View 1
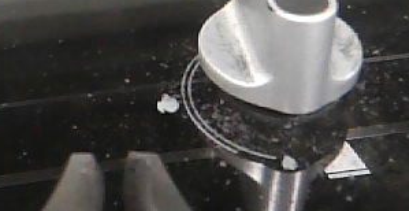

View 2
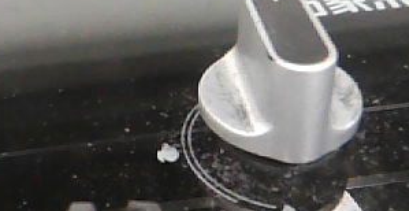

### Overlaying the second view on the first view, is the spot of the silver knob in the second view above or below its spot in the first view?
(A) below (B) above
A

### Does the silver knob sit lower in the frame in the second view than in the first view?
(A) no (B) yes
B

